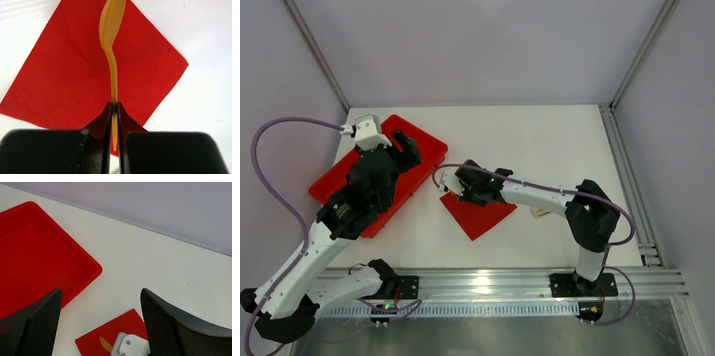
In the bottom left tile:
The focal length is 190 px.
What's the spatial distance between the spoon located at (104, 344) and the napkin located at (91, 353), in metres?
~0.039 metres.
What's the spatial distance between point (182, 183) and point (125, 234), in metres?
~0.248 metres.
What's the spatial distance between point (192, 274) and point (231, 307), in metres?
~0.186 metres.
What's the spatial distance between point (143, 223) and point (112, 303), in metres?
~0.373 metres.
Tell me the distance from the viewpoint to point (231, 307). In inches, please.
~29.1 inches.
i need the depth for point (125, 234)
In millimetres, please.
~721 millimetres.
